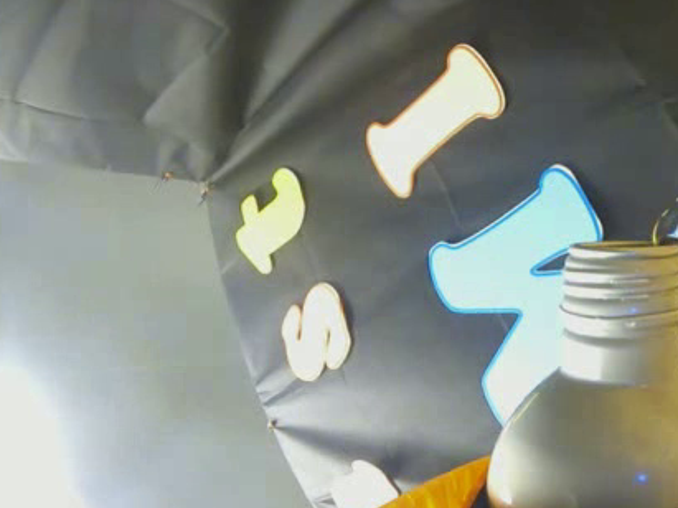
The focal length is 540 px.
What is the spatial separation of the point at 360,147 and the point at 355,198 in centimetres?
11.0

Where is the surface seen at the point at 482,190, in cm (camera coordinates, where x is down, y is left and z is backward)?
(-10.7, -20.9, -77.0)

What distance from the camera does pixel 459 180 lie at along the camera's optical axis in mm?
809

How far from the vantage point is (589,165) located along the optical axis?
2.080 ft

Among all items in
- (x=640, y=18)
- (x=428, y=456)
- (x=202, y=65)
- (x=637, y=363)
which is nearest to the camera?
(x=637, y=363)

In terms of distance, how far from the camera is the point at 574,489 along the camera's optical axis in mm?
88

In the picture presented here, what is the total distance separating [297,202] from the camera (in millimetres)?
1155

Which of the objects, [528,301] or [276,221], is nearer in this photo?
[528,301]

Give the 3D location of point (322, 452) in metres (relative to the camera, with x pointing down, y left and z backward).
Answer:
(0.457, 0.073, -1.078)

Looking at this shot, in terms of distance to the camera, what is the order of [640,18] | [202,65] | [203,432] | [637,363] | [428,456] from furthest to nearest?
[203,432] > [202,65] > [428,456] > [640,18] > [637,363]

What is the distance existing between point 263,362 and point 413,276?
0.559m

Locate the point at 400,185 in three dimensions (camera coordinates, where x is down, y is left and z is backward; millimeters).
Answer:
(-130, -101, -912)

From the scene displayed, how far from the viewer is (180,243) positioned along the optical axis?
163.0cm

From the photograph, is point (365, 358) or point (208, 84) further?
point (208, 84)

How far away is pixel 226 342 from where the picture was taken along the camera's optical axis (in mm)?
1430

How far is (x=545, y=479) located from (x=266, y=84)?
116.9 centimetres

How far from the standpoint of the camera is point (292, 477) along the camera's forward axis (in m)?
1.220

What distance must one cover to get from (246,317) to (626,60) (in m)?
1.050

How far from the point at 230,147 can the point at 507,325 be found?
0.922 meters

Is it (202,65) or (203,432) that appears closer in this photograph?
(202,65)

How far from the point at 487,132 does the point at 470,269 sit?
23.6 centimetres

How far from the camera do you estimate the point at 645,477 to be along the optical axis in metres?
0.081

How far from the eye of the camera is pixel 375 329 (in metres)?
0.934
